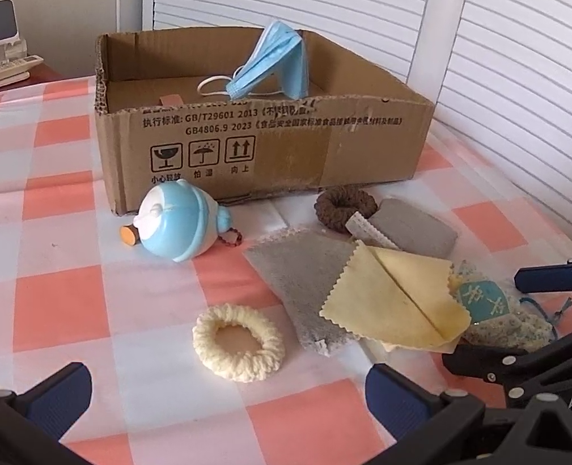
In camera coordinates, the surface at (486, 222) has a depth of 34.1 cm.
The surface at (88, 130) and the surface at (240, 45) are 21.2 cm apart.
From where the picture was taken, the surface at (218, 232) is about 25.0 cm away.
The surface at (470, 350) lies at roughly 20.5 cm from the camera.
The z-distance from the camera to the surface at (315, 237) is 25.9 cm.
When the surface at (439, 229) and the surface at (88, 130) are compared by distance to the camera, the closer is the surface at (439, 229).
